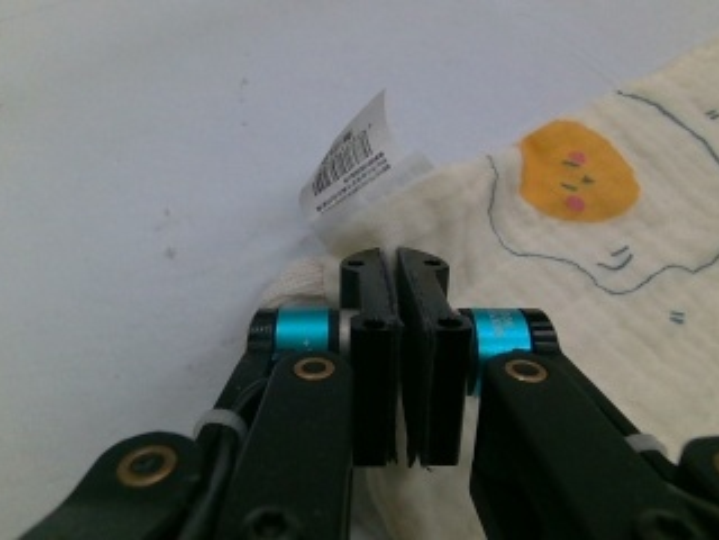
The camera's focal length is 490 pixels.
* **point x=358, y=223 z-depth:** 10.4 cm
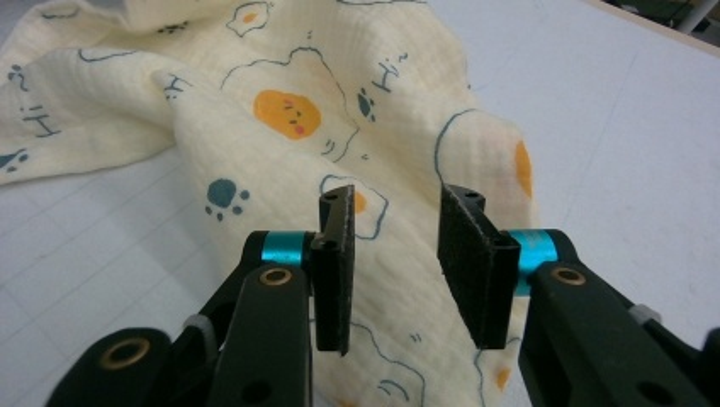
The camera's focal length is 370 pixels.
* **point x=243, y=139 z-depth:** 13.2 cm
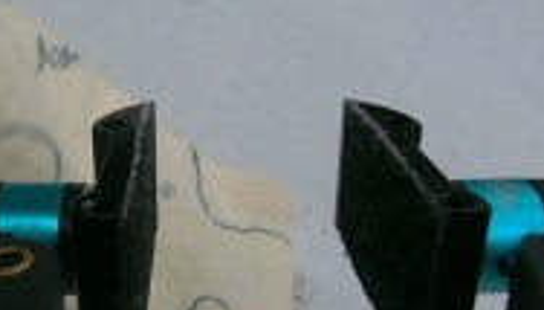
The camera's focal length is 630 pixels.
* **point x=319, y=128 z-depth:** 22.3 cm
